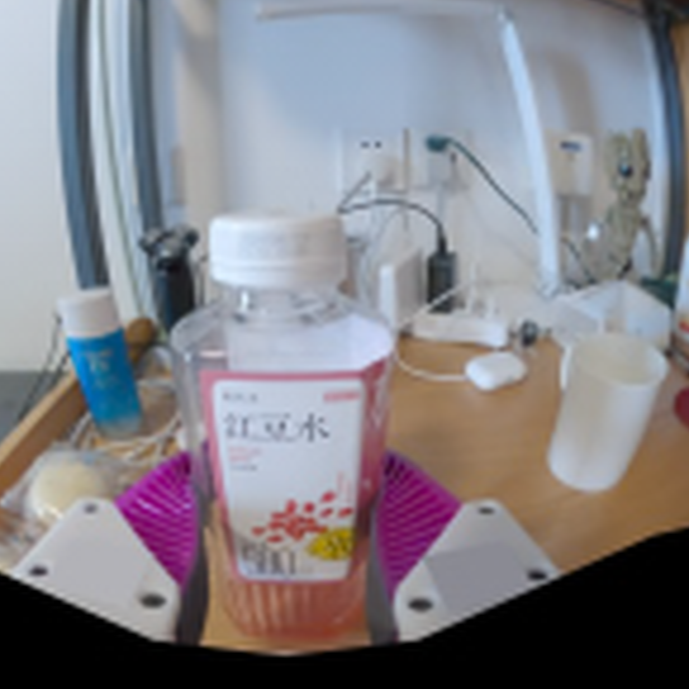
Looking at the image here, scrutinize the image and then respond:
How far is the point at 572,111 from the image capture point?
470 mm

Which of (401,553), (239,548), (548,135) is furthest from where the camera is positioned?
(548,135)

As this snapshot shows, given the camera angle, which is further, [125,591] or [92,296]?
[92,296]

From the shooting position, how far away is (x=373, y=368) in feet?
0.325

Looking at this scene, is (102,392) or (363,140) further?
(363,140)

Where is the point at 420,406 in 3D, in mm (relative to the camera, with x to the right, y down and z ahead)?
(67, 55, 357)

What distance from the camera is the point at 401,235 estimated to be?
1.721ft

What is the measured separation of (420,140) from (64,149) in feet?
1.344

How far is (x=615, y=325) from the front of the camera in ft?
1.178

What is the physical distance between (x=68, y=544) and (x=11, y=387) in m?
0.627

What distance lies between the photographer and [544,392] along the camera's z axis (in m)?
0.358

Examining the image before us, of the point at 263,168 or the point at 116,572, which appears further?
the point at 263,168

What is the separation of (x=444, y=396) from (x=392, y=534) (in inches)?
10.83

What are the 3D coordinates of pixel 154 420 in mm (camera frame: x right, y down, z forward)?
(-160, 70, 329)

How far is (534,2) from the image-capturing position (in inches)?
15.60

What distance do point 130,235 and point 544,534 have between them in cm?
54.2

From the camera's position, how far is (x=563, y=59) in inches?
17.17

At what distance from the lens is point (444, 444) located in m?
0.310

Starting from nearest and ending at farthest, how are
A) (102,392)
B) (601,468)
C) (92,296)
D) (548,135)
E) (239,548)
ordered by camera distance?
(239,548), (601,468), (92,296), (102,392), (548,135)

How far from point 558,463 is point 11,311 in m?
0.773

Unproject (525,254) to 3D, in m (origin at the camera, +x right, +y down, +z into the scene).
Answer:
(0.265, -0.120, 0.553)

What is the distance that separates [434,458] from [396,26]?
0.494 m

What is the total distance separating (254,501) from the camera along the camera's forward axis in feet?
0.352
